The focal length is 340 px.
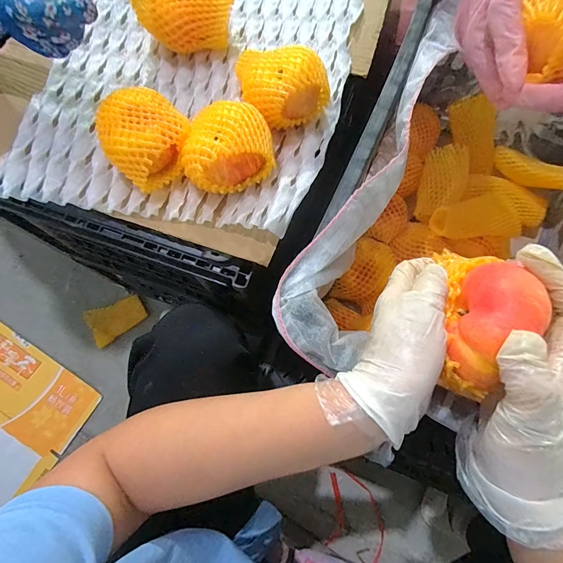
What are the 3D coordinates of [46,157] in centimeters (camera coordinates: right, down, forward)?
(-26.2, -13.8, 37.5)

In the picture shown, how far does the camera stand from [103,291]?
2.650ft

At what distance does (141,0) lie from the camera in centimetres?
38.9

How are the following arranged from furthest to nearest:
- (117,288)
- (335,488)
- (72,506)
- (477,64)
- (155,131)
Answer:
(117,288)
(335,488)
(155,131)
(477,64)
(72,506)

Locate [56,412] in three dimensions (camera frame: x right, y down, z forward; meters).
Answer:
(-0.500, 0.291, 0.749)

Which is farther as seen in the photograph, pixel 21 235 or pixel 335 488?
pixel 21 235

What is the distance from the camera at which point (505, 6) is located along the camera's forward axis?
0.792 ft

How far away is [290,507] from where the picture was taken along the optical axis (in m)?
0.68

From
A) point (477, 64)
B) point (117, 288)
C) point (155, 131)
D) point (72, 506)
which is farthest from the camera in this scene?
point (117, 288)

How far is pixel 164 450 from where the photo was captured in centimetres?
24.6

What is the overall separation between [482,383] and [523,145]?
53.3cm

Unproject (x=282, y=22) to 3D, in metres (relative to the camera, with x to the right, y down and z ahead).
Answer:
(0.002, -0.339, 0.442)

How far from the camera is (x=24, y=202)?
14.42 inches

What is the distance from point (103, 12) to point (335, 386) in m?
0.57

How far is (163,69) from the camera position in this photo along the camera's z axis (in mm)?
430

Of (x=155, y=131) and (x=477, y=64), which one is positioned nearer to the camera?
(x=477, y=64)

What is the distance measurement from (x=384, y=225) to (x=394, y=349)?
35.4 centimetres

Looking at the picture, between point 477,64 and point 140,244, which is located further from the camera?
point 140,244

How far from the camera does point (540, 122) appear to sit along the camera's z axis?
528 mm

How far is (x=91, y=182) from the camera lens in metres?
0.37

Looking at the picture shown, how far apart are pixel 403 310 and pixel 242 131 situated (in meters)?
0.22

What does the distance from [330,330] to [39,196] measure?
0.34 m

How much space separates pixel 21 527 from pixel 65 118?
15.98 inches
